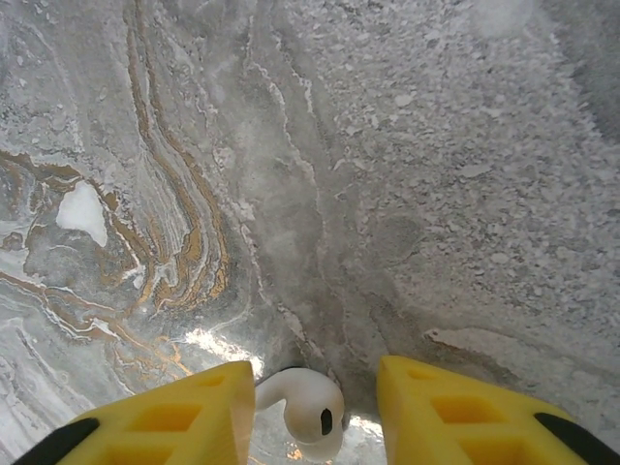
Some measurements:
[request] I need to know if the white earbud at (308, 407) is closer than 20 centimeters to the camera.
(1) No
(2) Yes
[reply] 2
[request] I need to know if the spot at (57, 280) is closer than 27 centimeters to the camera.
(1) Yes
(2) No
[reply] 1
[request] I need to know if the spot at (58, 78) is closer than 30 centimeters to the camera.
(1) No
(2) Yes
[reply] 2
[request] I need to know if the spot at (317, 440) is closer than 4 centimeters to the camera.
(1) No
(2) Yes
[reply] 1
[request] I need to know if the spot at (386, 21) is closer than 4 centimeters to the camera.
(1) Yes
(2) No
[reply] 2
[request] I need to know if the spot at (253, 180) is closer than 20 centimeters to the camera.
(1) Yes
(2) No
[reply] 1
